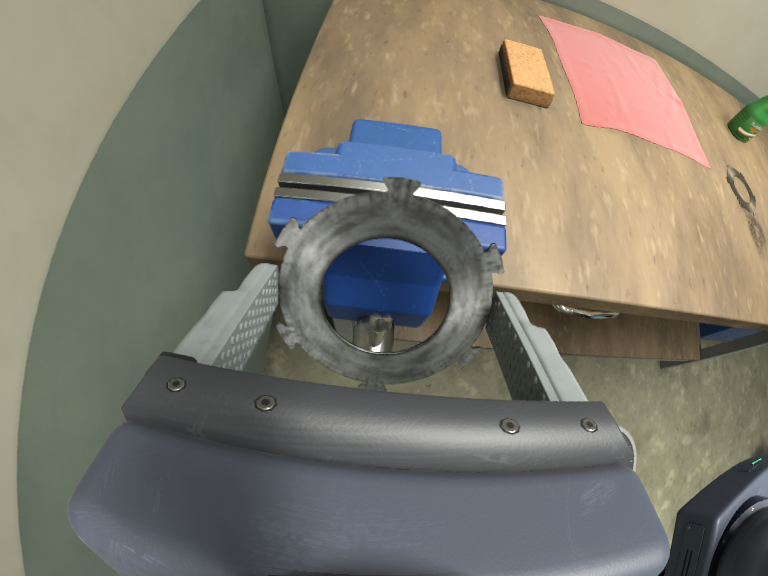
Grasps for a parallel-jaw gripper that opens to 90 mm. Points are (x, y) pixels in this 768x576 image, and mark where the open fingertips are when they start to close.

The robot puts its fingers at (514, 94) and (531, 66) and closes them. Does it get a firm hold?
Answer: No

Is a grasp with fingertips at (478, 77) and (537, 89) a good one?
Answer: No

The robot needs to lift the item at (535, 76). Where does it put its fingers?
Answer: [[496, 85], [554, 99]]

